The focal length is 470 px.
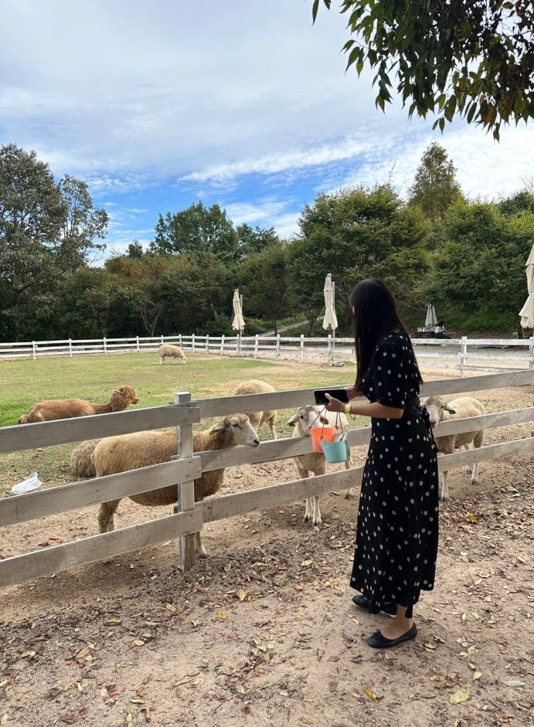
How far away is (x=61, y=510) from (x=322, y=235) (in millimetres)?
31151

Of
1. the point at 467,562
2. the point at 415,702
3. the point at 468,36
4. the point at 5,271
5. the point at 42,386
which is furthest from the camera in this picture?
the point at 5,271

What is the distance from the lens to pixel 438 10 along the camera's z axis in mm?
2602

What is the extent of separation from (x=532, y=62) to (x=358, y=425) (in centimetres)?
561

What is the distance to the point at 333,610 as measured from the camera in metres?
2.94

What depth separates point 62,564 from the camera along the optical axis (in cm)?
287

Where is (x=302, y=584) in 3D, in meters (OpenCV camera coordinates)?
(0.25, 1.52, 3.27)

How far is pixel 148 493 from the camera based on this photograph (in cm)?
375

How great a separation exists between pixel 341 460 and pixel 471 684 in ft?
4.84

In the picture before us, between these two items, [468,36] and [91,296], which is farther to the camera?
[91,296]

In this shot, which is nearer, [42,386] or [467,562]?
[467,562]

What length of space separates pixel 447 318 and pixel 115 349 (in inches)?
901

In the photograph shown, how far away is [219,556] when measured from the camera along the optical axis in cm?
362

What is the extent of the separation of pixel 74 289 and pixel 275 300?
15484 millimetres

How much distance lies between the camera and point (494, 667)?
2412 millimetres

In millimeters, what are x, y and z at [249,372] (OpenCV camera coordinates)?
(-624, 312, 16438)

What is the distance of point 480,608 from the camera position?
2934 mm

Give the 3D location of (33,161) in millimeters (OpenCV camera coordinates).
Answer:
(-17136, -14790, 34750)

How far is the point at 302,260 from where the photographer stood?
108 ft

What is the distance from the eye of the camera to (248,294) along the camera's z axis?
39.4 meters

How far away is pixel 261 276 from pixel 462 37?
36.9 metres

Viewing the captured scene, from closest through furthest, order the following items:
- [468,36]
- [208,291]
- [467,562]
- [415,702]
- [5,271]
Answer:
[415,702], [468,36], [467,562], [5,271], [208,291]

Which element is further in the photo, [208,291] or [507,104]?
[208,291]
